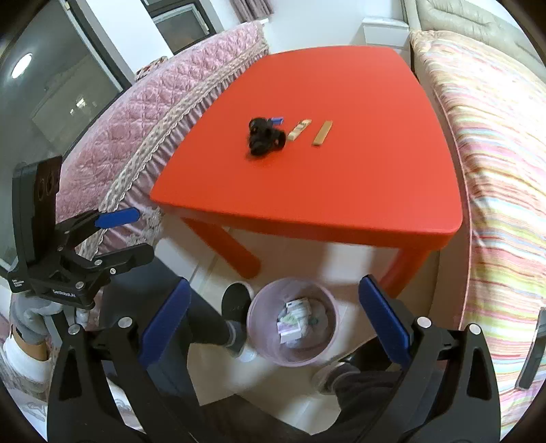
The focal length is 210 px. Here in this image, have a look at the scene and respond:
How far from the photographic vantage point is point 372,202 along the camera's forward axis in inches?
8.60

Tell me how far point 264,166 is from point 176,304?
9.66 inches

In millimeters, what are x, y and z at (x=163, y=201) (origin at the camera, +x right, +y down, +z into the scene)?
(-198, -37, 344)

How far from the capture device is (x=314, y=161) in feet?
0.906

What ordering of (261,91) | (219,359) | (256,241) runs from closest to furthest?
(261,91) < (219,359) < (256,241)

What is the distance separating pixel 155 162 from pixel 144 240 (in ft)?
0.658

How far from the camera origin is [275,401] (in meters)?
0.485

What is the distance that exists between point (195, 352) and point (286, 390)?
1.216 ft

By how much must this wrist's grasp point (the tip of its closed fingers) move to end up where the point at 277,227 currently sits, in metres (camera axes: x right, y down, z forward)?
(0.005, -0.029, 0.134)

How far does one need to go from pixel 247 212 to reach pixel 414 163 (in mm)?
232

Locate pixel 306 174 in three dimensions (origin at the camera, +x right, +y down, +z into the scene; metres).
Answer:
(0.044, -0.062, 0.269)

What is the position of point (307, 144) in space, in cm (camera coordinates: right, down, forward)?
(5.3, -11.6, 29.8)

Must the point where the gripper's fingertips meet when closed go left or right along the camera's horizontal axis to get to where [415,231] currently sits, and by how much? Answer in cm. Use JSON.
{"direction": "right", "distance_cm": 15.1}

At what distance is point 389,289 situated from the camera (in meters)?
0.418

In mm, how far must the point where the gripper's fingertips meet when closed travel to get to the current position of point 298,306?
509

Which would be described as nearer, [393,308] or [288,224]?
[393,308]

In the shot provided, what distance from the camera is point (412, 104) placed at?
0.280 metres

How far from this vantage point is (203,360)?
0.621m

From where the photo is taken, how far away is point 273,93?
0.425m

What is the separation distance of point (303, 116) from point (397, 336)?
360 mm

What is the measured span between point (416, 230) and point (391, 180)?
0.071 metres

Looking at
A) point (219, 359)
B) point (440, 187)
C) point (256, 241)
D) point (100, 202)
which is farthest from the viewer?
point (256, 241)

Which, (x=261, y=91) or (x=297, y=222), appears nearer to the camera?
(x=297, y=222)

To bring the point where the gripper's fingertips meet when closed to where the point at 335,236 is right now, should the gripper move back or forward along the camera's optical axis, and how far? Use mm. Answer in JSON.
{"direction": "forward", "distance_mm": 109}

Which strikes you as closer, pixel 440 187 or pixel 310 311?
pixel 440 187

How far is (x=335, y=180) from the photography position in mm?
250

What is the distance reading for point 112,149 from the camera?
337 millimetres
